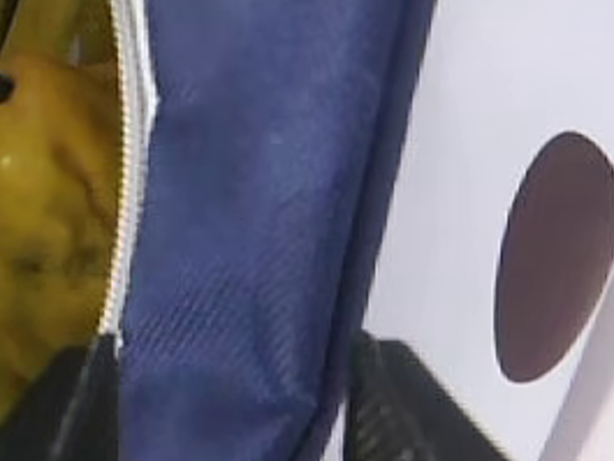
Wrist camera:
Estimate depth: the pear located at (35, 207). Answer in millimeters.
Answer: roughly 209 millimeters
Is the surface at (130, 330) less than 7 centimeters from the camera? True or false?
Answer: false
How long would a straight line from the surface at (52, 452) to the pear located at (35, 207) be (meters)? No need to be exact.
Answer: roughly 0.12 meters
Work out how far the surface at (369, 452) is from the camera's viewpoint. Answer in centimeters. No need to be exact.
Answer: roughly 10 centimeters
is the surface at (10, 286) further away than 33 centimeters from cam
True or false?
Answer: false
